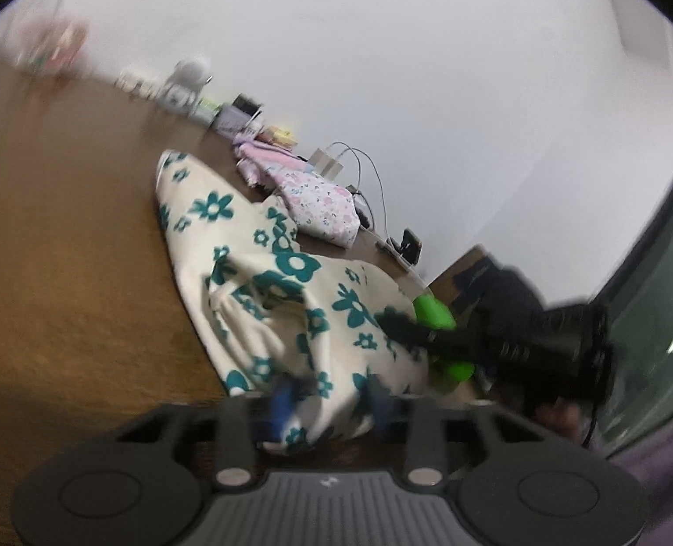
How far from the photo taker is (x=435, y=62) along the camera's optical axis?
0.74 meters

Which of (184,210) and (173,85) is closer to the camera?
(184,210)

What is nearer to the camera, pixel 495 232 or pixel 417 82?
pixel 417 82

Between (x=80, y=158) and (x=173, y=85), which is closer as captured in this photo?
(x=80, y=158)

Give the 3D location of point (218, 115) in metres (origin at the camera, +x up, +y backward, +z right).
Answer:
(0.350, -0.625, -0.254)

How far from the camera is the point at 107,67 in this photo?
462mm

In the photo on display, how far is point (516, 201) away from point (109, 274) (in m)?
1.28

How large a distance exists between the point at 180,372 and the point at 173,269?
8.0 cm

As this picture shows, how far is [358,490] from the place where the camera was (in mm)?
52

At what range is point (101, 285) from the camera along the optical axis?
14.2 cm

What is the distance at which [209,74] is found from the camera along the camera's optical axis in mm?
562

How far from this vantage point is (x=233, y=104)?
0.66 metres

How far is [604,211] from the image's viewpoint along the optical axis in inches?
33.30

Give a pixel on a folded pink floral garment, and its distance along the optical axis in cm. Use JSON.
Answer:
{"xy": [317, 199], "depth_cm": 46.2}

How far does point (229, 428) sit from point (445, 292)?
1.03 m

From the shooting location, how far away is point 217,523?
0.04 meters

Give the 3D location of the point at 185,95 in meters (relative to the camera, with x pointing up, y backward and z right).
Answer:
(0.381, -0.565, -0.313)

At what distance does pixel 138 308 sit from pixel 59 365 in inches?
2.41

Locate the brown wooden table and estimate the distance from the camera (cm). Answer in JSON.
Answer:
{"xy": [68, 259], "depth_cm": 13.5}
